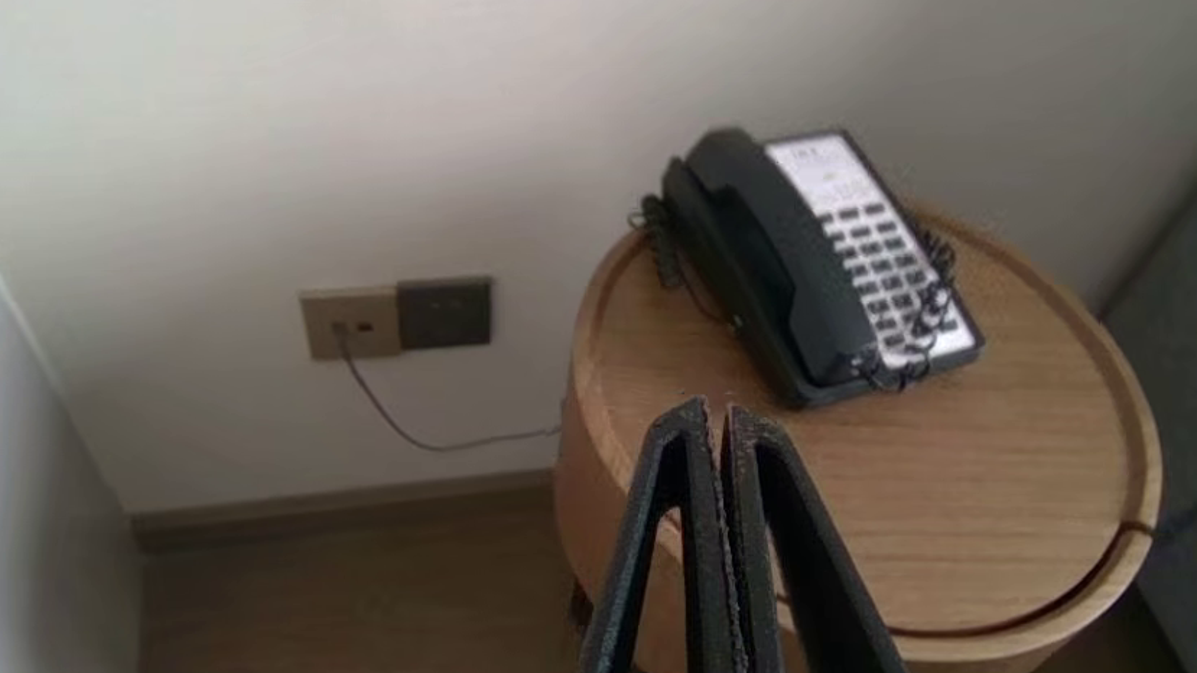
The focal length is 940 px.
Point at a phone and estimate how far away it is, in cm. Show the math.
Location: (828, 273)
Edges: (696, 144), (916, 380)
Size in pixels = √((916 − 696)² + (380 − 144)²) = 323 px
Real size ≈ 22.0 cm
Depth = focal length × real size ÷ size in pixels = 940 × 22.0 ÷ 323 = 64.0 cm
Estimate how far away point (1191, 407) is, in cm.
100.1
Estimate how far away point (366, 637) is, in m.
1.098
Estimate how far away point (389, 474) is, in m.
1.129
